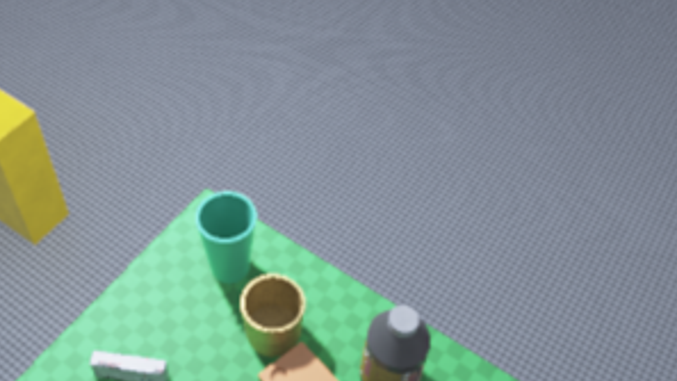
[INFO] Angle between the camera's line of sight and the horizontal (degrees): 53°
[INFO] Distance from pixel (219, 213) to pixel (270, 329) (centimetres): 16.4 centimeters
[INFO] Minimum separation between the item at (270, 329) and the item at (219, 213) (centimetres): 3.8 centimeters
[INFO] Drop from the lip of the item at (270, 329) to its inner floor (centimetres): 6.3 centimeters
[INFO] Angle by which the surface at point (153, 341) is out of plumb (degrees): 90°
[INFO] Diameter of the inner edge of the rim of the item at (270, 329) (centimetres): 6.8 centimeters
